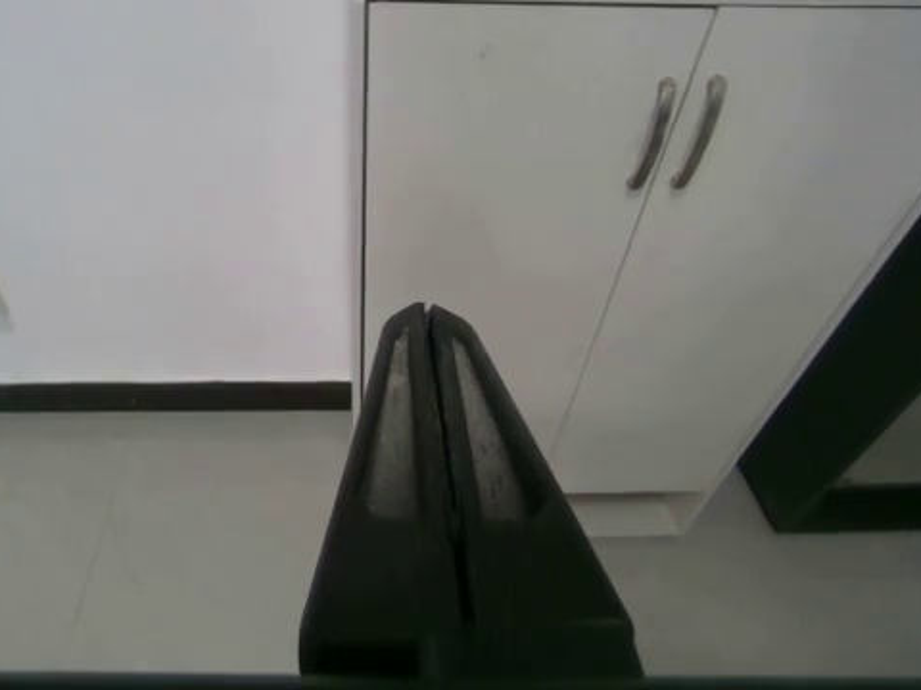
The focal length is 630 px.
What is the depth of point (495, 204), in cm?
59.5
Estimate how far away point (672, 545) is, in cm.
110.4
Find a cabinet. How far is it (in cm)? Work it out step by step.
Position in the image: (570, 229)
Opposite edges: (364, 265), (871, 271)
Apparent size = √((871 - 364)² + (271 - 265)²) = 507 px
Real size ≈ 55.2 cm
Depth = focal length · real size / apparent size = 630 · 55.2 / 507 = 68.6 cm
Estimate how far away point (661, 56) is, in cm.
50.5
